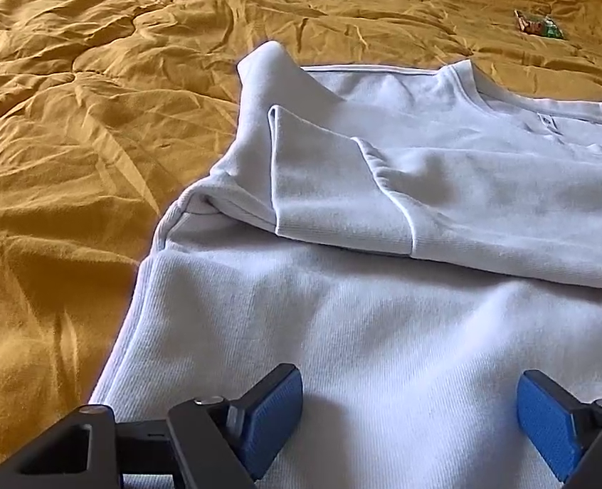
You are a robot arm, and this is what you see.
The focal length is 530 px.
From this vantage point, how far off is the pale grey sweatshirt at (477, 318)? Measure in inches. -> I'd estimate 7.0 inches.
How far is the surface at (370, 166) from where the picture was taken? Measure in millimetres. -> 270 millimetres.
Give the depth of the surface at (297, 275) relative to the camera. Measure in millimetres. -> Somewhere near 186 millimetres.
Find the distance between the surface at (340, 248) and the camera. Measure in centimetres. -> Roughly 21.4 centimetres from the viewpoint.
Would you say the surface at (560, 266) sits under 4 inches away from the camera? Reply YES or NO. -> NO.
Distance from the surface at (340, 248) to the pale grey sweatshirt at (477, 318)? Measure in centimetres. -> ~6.3 centimetres
